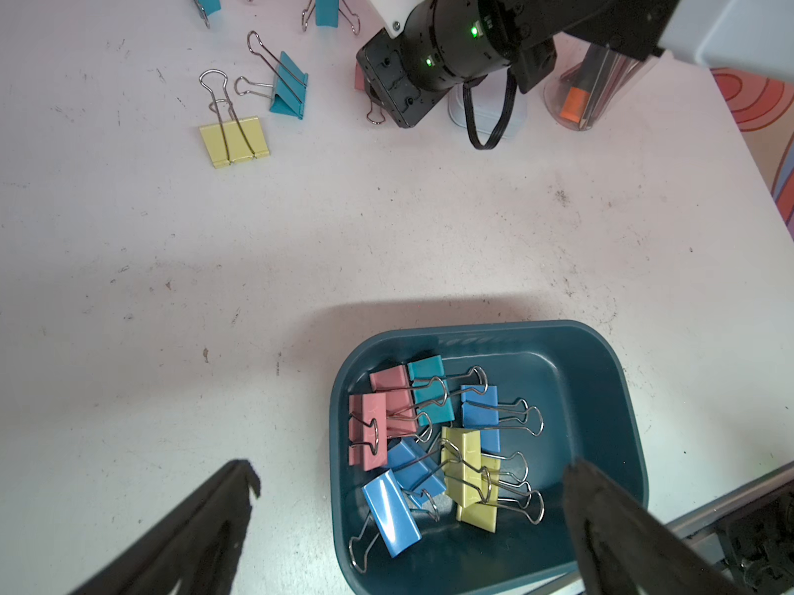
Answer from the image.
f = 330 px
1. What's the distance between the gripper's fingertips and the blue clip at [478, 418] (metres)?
approx 0.207 metres
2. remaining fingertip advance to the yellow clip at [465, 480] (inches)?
Roughly 4.2 inches ahead of the tips.
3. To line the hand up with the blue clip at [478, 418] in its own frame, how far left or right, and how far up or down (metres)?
To line the gripper up with the blue clip at [478, 418] in its own frame, it should move 0.063 metres right and 0.132 metres down.
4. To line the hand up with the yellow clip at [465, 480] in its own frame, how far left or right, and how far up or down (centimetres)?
Move the gripper 4.7 centimetres right and 15.1 centimetres down.
